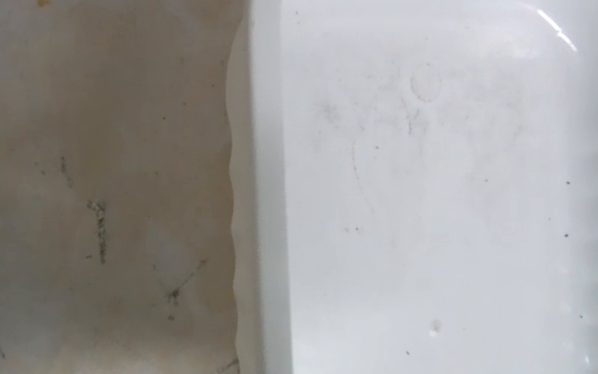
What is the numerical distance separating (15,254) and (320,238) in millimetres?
85

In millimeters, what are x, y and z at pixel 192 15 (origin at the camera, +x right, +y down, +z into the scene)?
(-32, -47, 145)

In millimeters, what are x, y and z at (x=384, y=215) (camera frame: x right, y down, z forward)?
(26, 8, 158)

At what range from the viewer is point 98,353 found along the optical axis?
0.136 meters

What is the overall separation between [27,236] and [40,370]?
3.5 cm

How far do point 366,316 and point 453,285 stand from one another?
33mm

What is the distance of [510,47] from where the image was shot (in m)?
0.174

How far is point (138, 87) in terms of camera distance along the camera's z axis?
14.0 centimetres

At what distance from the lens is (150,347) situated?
0.462ft

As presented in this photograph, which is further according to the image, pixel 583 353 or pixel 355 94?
pixel 583 353

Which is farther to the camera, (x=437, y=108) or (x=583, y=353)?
(x=583, y=353)

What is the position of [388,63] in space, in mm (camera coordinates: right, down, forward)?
(28, -36, 158)

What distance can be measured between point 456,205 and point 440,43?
1.98 inches

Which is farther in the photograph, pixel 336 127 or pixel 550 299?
pixel 550 299

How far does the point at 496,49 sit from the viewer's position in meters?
0.173

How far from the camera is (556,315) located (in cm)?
18.2

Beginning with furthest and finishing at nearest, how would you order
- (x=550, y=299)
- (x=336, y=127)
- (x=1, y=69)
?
(x=550, y=299) > (x=336, y=127) > (x=1, y=69)

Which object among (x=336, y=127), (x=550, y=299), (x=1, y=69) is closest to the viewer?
(x=1, y=69)

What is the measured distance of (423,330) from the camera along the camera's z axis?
0.535 feet

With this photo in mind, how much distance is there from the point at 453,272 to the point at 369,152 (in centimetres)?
4.8

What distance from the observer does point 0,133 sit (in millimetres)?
127

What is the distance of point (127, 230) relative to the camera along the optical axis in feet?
0.455

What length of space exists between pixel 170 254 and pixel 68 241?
28 mm
